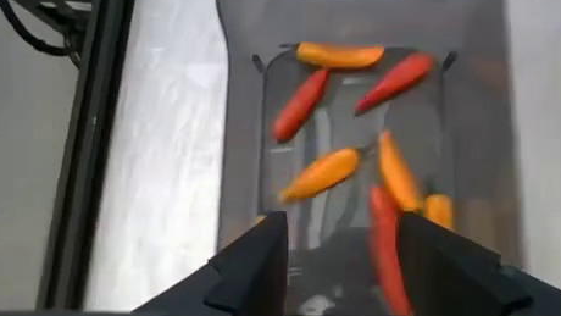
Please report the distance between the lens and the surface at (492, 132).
Its depth is about 240 millimetres.
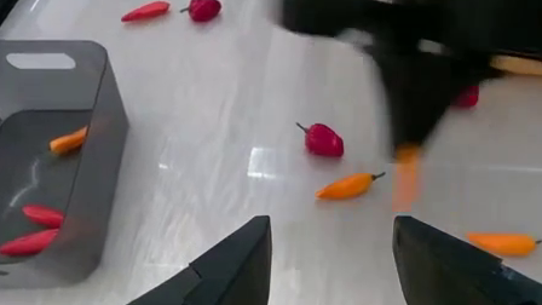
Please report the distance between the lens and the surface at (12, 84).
Its depth is about 385 millimetres.
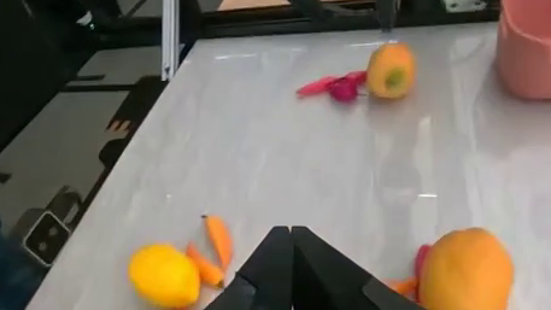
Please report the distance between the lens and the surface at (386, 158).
Its depth is about 414 millimetres.
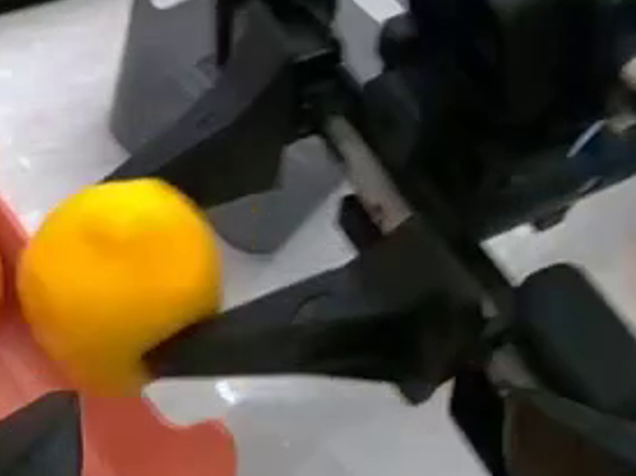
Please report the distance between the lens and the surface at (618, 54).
Its depth is about 174 millimetres.
